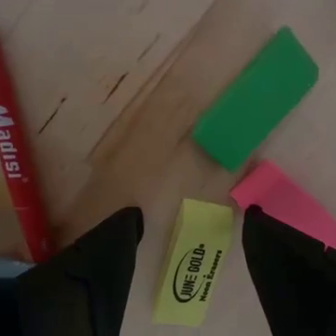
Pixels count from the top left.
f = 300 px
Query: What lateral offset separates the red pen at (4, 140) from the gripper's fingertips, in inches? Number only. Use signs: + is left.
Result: 2.0
